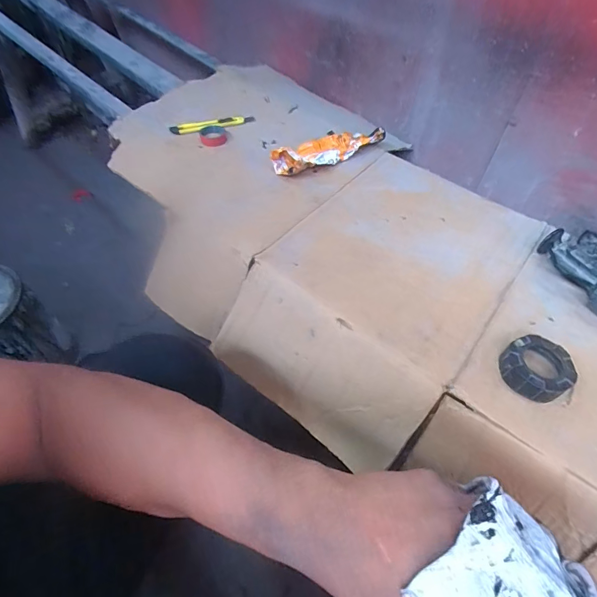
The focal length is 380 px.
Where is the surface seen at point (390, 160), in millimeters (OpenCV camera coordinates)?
(153, -229, 638)

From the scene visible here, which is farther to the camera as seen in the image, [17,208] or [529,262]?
[17,208]

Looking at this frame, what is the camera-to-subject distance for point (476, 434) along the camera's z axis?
0.391 metres

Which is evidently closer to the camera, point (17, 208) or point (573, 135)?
point (573, 135)

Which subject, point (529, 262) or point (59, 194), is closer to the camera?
point (529, 262)

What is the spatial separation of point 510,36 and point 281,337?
540 mm

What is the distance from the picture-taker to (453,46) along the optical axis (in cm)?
60.3

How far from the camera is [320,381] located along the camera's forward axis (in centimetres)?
45.7

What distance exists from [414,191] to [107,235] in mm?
745

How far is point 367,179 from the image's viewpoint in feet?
1.987

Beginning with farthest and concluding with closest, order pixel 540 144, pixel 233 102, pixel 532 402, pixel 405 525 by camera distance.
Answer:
pixel 233 102, pixel 540 144, pixel 532 402, pixel 405 525

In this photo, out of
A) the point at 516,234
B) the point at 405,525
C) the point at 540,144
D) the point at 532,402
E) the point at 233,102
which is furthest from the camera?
the point at 233,102

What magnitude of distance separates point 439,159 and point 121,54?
648 mm

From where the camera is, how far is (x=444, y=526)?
0.222 metres

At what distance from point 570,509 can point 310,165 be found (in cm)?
51.6

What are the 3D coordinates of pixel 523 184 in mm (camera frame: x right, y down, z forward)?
(394, -198, 671)

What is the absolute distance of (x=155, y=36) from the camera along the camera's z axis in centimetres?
84.9

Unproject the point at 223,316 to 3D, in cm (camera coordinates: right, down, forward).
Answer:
(-9.9, 2.4, 50.7)

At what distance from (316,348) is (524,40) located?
52.7cm

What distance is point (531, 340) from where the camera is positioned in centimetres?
41.2

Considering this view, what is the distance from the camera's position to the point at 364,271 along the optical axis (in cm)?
48.6

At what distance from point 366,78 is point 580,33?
33.3cm

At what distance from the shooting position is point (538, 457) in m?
0.369
